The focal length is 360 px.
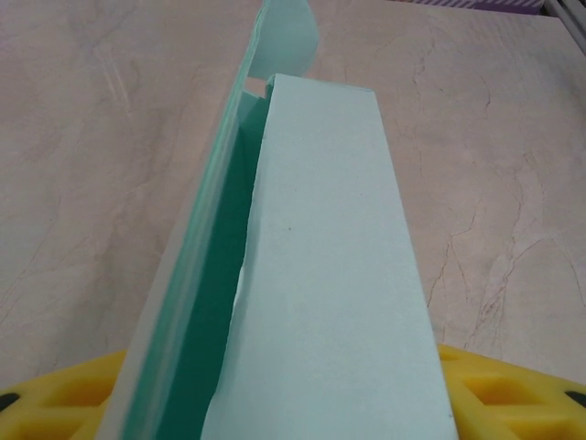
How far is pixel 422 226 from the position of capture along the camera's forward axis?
0.225m

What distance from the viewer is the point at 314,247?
78 millimetres

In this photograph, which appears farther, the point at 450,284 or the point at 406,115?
the point at 406,115

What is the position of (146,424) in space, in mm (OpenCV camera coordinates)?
(-26, 37, 65)

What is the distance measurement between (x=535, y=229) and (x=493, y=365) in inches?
7.62

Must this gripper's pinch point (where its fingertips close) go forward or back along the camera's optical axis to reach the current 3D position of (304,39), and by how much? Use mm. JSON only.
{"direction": "forward", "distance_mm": 40}

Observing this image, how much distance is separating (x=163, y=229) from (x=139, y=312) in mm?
55

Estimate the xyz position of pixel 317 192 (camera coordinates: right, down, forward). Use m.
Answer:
(0.007, -0.007, 0.089)

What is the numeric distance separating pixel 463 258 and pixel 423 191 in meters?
0.057

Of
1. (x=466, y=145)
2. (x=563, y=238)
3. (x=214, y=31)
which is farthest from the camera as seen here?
(x=214, y=31)

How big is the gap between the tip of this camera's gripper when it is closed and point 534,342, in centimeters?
15.2

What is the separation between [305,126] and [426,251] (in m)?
0.139

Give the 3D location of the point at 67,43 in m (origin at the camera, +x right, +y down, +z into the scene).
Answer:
(-0.236, -0.190, 0.380)

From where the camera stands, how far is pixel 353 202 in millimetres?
88

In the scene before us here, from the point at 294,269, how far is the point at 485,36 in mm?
469

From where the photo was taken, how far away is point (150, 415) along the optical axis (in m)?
0.067

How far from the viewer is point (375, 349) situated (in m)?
0.062

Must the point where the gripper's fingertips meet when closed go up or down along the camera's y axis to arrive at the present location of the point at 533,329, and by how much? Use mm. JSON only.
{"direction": "down", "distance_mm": 20}

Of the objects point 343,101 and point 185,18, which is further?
point 185,18

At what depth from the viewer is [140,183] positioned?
0.245 meters

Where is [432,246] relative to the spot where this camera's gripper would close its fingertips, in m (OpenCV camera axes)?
(0.086, -0.020, 0.123)

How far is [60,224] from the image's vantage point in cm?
22.1

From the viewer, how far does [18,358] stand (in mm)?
168

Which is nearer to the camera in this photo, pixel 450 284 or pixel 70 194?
pixel 450 284

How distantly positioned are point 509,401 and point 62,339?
0.616ft

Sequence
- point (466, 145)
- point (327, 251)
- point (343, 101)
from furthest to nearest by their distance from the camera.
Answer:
1. point (466, 145)
2. point (343, 101)
3. point (327, 251)

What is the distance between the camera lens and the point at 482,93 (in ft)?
1.086
